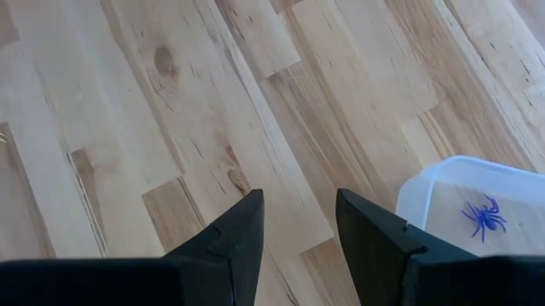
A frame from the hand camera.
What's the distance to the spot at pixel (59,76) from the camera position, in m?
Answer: 0.255 m
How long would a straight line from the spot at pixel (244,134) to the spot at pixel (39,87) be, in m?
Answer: 0.201 m
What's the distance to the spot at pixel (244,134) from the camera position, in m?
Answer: 0.236 m
